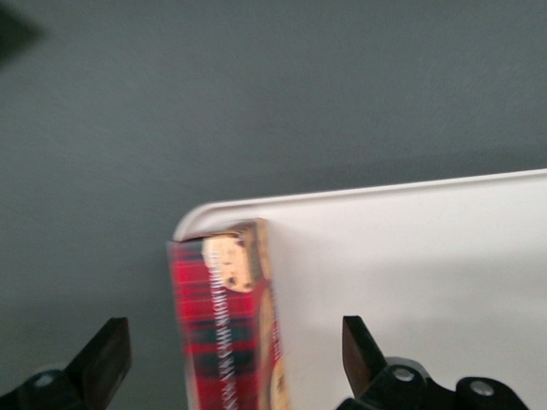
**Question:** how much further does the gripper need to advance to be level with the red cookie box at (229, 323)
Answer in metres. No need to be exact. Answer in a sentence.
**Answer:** In the gripper's forward direction, the gap from the tips to the red cookie box at (229, 323) measures 0.02 metres.

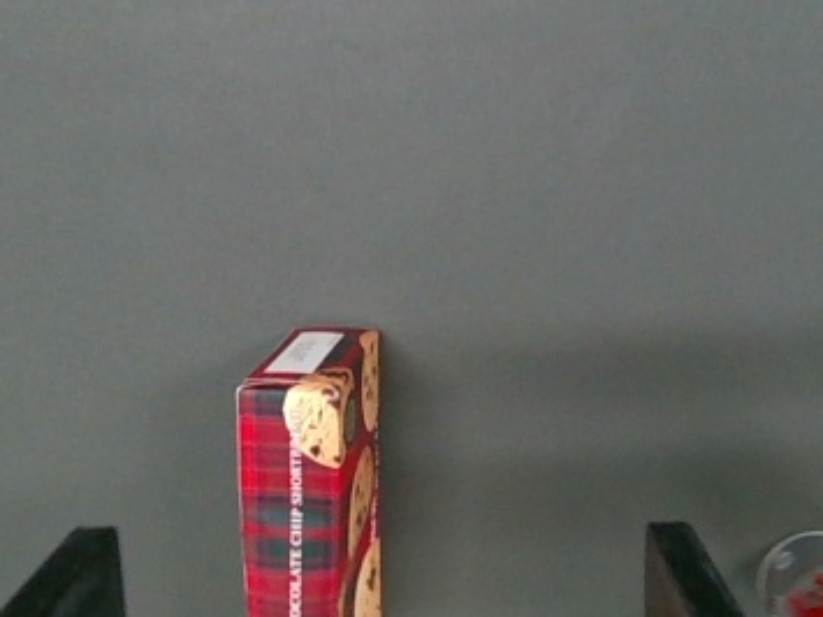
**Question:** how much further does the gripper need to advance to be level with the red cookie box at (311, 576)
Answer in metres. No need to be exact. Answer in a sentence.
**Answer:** In the gripper's forward direction, the gap from the tips to the red cookie box at (311, 576) measures 0.17 metres.

